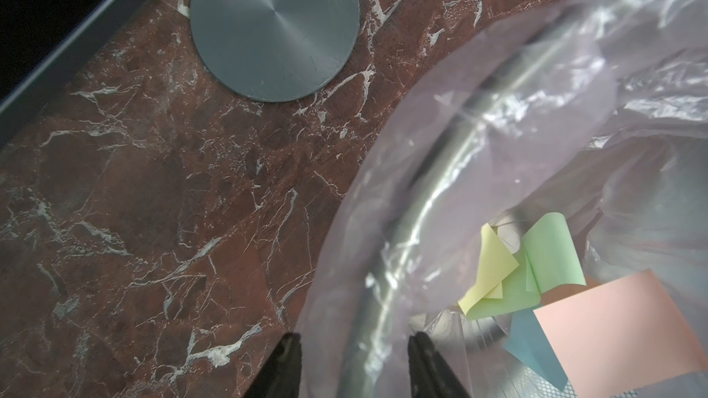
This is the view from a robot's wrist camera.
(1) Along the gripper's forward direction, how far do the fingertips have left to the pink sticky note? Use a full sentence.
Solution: In the gripper's forward direction, the gap from the tips to the pink sticky note measures 50 mm.
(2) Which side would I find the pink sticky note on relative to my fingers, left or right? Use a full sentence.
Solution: Horizontally, the pink sticky note is offset from the gripper to the right.
